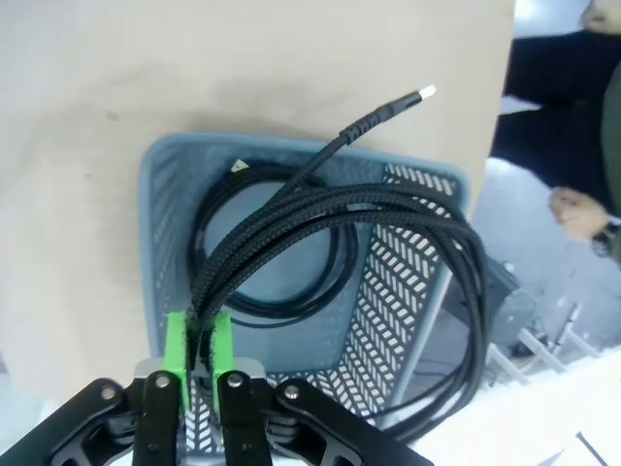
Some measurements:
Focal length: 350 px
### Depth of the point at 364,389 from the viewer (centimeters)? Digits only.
36.7

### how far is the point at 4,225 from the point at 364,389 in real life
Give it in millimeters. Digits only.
436

